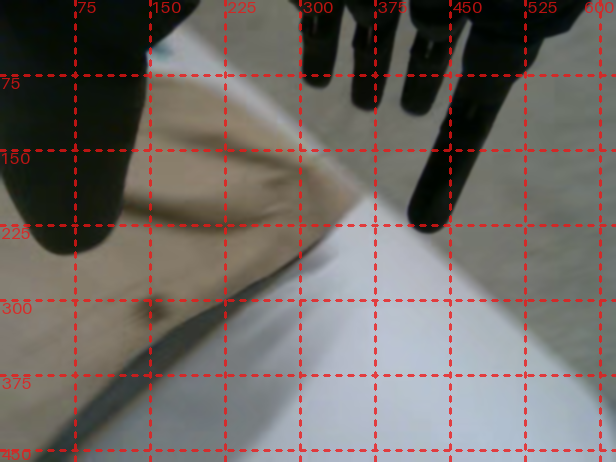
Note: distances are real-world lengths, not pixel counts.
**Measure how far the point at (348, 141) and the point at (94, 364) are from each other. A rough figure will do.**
They're about 55 cm apart.

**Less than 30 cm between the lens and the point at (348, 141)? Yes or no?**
no

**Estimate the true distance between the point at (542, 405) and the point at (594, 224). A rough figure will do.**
Best guess: 28 cm.

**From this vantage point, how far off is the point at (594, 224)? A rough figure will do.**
Approximately 57 cm.

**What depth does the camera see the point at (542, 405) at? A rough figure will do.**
Approximately 50 cm.

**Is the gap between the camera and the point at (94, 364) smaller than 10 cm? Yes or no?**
no

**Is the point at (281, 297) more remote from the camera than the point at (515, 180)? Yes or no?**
no

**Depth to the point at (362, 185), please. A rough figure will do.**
Maybe 70 cm.

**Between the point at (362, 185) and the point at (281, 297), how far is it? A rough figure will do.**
Close to 40 cm.

